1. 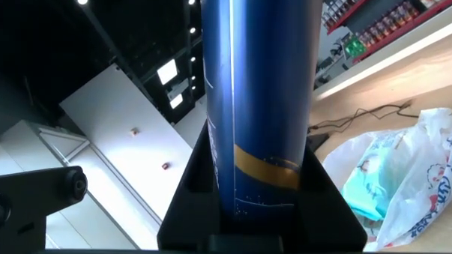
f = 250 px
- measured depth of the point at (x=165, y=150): 2965 mm
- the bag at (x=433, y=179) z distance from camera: 339 mm
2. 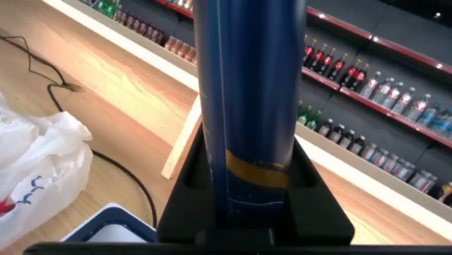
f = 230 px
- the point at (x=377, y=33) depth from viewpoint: 1729 mm
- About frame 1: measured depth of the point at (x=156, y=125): 3036 mm
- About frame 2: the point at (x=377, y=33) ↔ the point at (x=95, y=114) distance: 2015 mm
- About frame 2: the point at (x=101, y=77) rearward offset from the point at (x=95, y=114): 68 mm
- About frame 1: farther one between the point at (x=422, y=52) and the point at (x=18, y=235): The point at (x=422, y=52)
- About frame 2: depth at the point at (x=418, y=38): 1645 mm
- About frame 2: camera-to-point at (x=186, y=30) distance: 2159 mm
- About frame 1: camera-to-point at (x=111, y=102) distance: 3020 mm
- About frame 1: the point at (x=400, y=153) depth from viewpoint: 417 mm
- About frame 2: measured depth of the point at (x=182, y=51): 2013 mm
